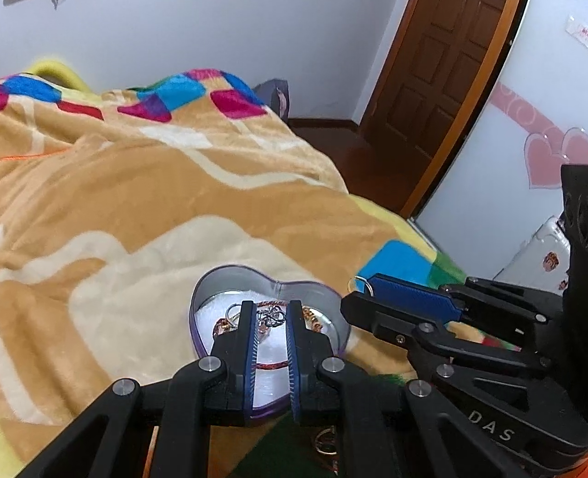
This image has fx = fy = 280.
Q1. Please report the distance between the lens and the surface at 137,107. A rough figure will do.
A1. 52 cm.

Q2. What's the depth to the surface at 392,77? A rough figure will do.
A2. 170 cm.

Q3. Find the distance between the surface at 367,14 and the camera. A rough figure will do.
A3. 139 cm.

